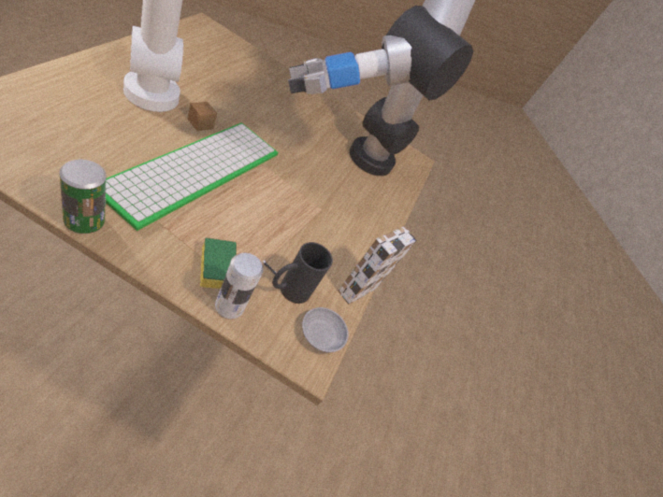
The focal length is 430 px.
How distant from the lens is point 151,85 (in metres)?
0.994

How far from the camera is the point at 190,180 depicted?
90.7cm

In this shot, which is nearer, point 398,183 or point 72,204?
point 72,204

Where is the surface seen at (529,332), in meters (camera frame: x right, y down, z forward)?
(1.120, 0.474, 2.441)

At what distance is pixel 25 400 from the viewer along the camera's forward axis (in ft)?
4.240

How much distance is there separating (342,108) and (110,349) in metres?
1.145

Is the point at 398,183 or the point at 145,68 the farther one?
the point at 398,183

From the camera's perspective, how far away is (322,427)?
63.53 inches

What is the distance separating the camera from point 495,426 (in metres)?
1.937

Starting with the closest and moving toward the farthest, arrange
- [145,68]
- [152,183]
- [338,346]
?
[338,346], [152,183], [145,68]

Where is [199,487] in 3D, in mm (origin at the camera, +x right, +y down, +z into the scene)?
(-414, 750, 1336)

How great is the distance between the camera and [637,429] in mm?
2297

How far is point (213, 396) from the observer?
59.98 inches

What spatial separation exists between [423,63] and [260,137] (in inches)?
20.46

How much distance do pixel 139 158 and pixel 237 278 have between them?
1.415ft

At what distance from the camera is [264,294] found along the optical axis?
2.701 ft

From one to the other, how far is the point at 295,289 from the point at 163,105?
576 mm
